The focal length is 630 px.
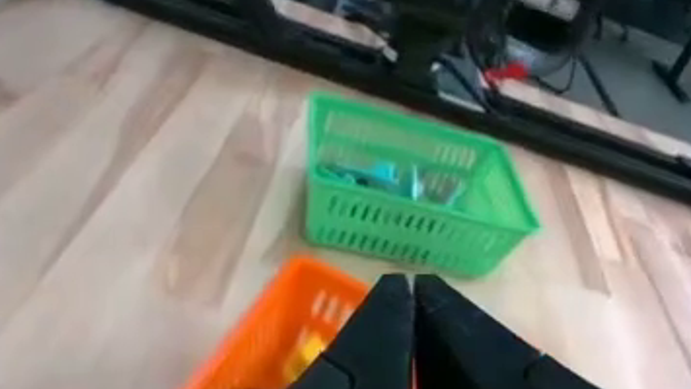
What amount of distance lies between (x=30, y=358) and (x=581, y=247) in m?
0.40

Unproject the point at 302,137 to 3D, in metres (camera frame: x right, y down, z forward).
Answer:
(-0.034, -0.046, 0.508)

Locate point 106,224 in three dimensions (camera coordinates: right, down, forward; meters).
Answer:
(-0.133, 0.017, 0.359)

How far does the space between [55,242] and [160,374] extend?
99 millimetres

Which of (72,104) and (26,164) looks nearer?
(26,164)

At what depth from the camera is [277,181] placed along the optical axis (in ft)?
1.46

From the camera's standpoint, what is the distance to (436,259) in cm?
40.9

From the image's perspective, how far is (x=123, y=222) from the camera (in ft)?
1.20

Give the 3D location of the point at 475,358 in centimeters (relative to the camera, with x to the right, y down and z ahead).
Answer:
(1.6, 2.0, 7.5)

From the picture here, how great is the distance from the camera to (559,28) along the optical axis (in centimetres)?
34.6

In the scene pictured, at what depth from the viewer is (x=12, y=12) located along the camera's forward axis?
0.52 metres

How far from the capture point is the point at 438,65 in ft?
2.02

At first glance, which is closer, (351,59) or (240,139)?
(240,139)

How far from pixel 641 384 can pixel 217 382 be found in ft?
0.92

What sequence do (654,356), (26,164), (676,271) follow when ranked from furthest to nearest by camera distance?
(676,271) > (654,356) > (26,164)

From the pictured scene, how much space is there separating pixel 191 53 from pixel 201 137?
137mm

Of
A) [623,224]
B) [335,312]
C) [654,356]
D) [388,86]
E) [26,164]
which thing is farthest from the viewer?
[388,86]

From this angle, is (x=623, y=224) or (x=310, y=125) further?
(x=623, y=224)

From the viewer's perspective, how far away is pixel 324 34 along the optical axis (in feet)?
2.11

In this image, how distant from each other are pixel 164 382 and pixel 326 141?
0.22m

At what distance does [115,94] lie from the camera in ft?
1.55

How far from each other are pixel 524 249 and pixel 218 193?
0.23 m

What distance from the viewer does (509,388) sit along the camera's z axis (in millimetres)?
68
